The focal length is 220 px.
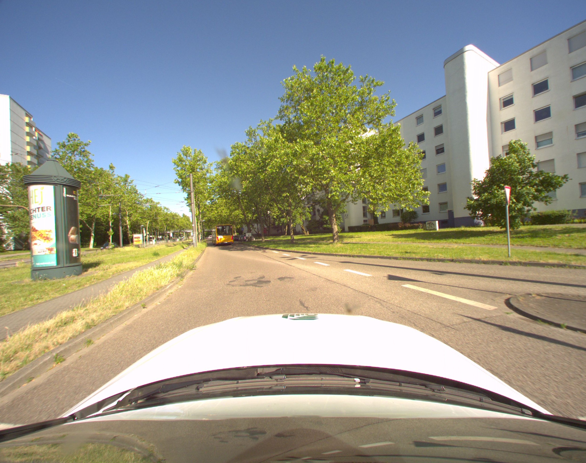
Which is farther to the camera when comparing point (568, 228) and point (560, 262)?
point (568, 228)

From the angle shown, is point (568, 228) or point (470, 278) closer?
point (470, 278)

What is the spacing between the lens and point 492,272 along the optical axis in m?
6.73

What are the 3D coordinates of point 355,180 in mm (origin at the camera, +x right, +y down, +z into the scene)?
(4171, -3540, 15806)

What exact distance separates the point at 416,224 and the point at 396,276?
2670cm

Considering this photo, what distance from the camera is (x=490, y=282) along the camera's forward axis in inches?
220

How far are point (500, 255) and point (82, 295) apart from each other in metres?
14.5

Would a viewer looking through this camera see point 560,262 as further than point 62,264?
No

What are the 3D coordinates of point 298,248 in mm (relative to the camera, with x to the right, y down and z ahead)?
(130, 1477, 18009)

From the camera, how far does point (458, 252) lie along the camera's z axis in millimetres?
10281

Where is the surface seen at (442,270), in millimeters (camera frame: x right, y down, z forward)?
(4875, 1350, 7371)

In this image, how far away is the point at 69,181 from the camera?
386 inches

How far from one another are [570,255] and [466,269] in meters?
4.53

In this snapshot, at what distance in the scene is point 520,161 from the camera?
15774 millimetres

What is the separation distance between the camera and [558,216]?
18.8m

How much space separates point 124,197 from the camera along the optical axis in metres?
33.6

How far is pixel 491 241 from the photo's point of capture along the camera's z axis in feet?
47.9

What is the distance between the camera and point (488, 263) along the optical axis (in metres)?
8.47

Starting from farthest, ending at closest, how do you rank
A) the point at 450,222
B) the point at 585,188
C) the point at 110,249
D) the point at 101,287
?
the point at 110,249 > the point at 450,222 > the point at 585,188 > the point at 101,287

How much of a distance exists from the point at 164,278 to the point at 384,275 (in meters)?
6.85

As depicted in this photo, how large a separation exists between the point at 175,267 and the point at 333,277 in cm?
586

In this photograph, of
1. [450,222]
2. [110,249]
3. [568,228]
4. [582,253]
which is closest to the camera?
[582,253]

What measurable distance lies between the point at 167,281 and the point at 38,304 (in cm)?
272
